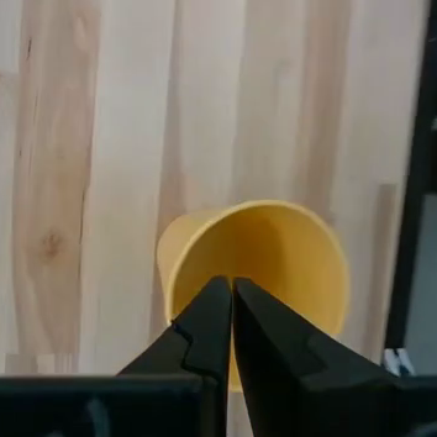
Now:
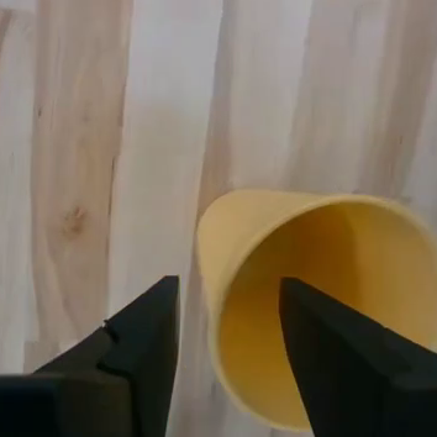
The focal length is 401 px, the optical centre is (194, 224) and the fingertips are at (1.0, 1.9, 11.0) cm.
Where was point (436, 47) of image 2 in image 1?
[341, 97]
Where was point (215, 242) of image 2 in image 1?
[170, 250]
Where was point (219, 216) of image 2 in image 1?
[174, 235]
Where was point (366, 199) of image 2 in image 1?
[276, 205]
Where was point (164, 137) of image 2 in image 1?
[126, 173]
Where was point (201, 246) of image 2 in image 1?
[160, 260]
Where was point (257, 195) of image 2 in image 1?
[203, 214]
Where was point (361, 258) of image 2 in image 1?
[286, 257]
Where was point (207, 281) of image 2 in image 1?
[165, 288]
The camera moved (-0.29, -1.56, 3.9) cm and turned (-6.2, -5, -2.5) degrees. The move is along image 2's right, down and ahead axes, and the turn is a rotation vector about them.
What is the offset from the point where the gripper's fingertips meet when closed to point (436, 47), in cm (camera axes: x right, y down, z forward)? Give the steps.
In image 1: (341, 97)
Lens distortion: small
With the camera's turn undone = (341, 97) rotated by (6.2, 5, 2.5) degrees = (396, 49)
Disparity in x = 396 - 436 = -40 px
Pixels from centre = 396 - 194 = 202 px
Depth = (focal length × move right - pixels from centre × move ahead) / disparity = (401 × (-0.29) - 202 × 3.9) / (-40) = (-116.29 - 787.8) / (-40) = -904.09 / (-40) = 22.6 cm
Right of the camera ≈ 13.8 cm
Down from the camera ≈ -10.1 cm
Offset = (right, down, depth) - fingertips = (13.8, -10.1, 22.6) - (1.0, 1.9, 11.0) = (12.8, -12.0, 11.6) cm
If I closed now, would that point be between the fingertips? no
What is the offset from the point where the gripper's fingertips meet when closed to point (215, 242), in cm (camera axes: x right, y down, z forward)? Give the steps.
In image 1: (170, 250)
Lens distortion: small
With the camera's turn undone = (170, 250) rotated by (6.2, 5, 2.5) degrees = (205, 206)
Disparity in y = 206 - 242 = -36 px
Pixels from centre = 206 - 224 = -18 px
Depth = (focal length × move down - pixels from centre × move ahead) / disparity = (401 × (-1.56) - (-18) × 3.9) / (-36) = (-625.56 - (-70.2)) / (-36) = -555.36 / (-36) = 15.4 cm
Right of the camera = (x - centre x) × depth / focal length = (215 - 194) × 15.4 / 401 = 0.8 cm
Down from the camera = (y - centre y) × depth / focal length = (242 - 224) × 15.4 / 401 = 0.7 cm
Offset = (right, down, depth) - fingertips = (0.8, 0.7, 15.4) - (1.0, 1.9, 11.0) = (-0.2, -1.2, 4.4) cm
If I closed now, would that point be between the fingertips? no
